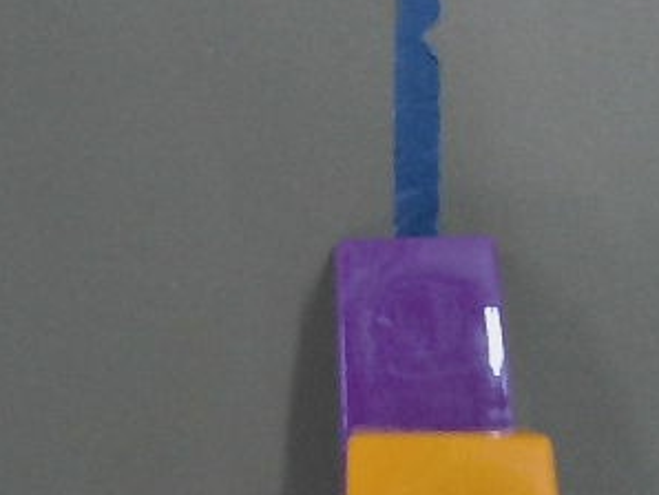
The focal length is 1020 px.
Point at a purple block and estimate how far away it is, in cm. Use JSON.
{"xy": [423, 363], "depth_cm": 18.7}
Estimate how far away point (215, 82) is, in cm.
21.8
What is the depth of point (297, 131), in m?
0.22
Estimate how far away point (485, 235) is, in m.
0.22
